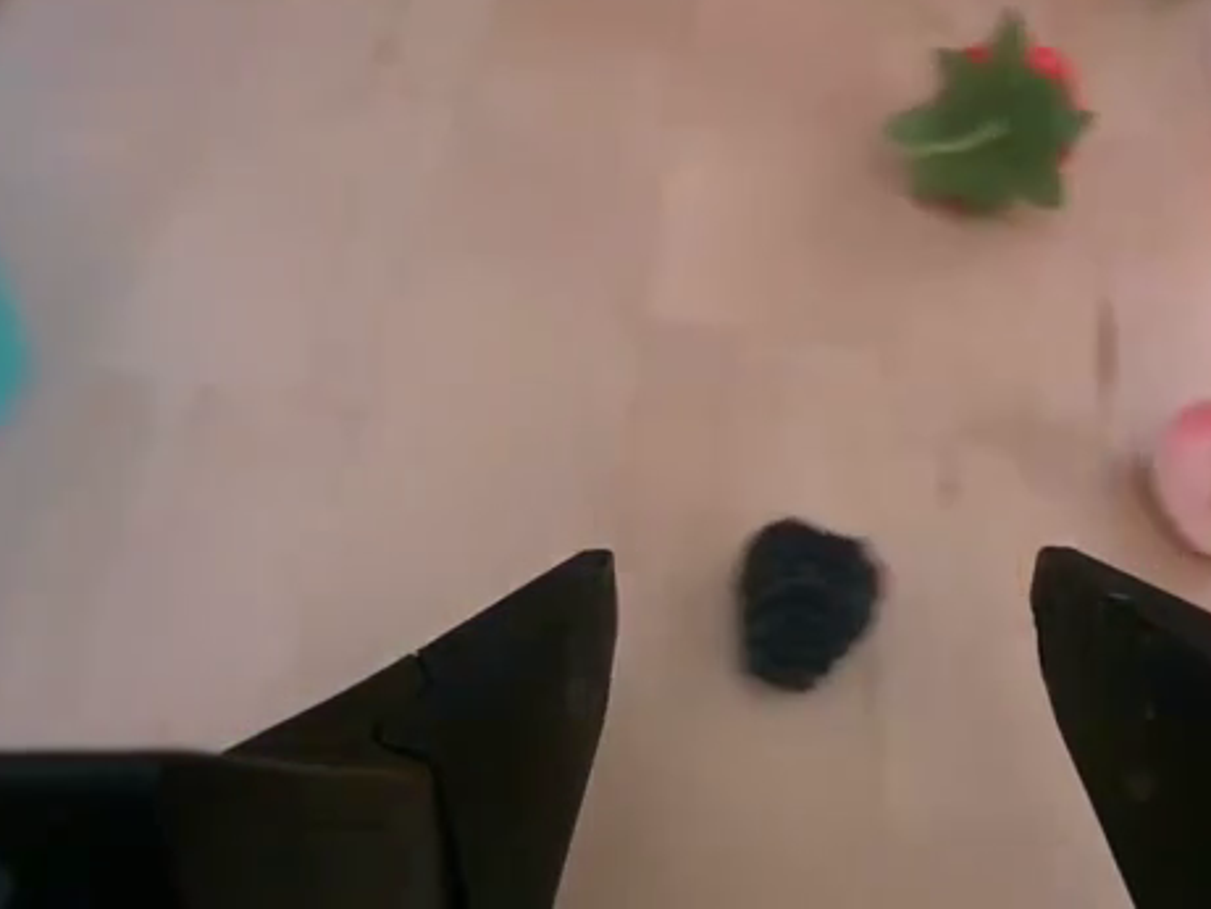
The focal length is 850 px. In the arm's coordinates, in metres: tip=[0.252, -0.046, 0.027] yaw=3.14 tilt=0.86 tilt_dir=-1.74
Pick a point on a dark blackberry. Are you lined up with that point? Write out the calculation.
Dark blackberry: at (805, 597)
Where the gripper would land if it went straight down: (772, 633)
Error right in the image ≈ 0.004 m
Error up in the image ≈ 0.005 m
Image right, in the arm's axes = (cos(yaw), sin(yaw)) = (cos(3.14), sin(3.14)) = (-1.000, 0.002)
Image up, in the arm's axes = (-sin(yaw), cos(yaw)) = (-0.002, -1.000)
Move = error right × image right + error up × image up = 0.004 × (-1.000, 0.002) + 0.005 × (-0.002, -1.000) = (-0.004, -0.005) m
New position = tip + move = (0.252, -0.046) + (-0.004, -0.005) = (0.248, -0.051) m
Length of the move = √((-0.004)² + (-0.005)²) = 0.006 m
Lined up (within 0.02 m)? 0.006 < 0.02, so yes
